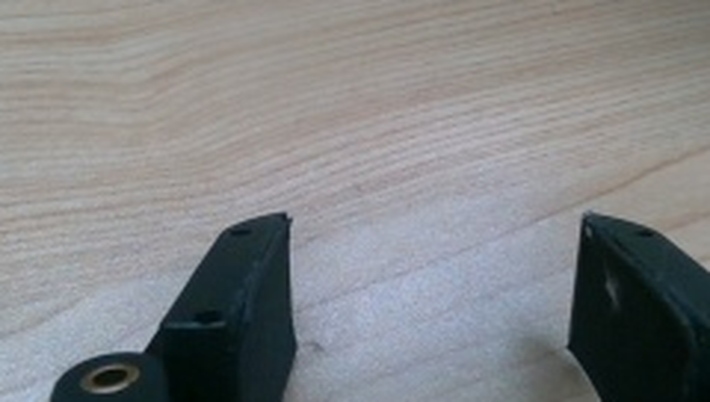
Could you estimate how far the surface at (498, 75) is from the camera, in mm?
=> 147 millimetres.
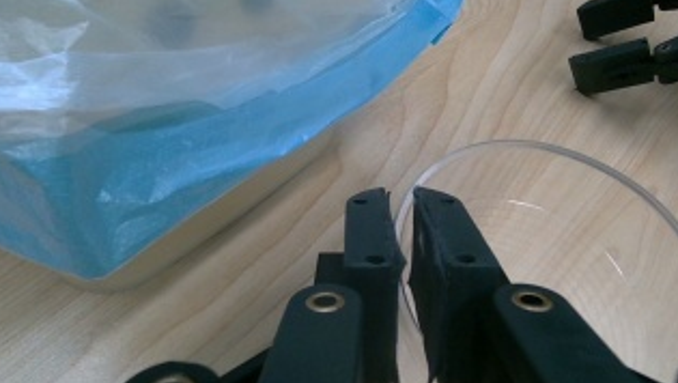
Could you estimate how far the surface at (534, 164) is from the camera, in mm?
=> 239 millimetres.
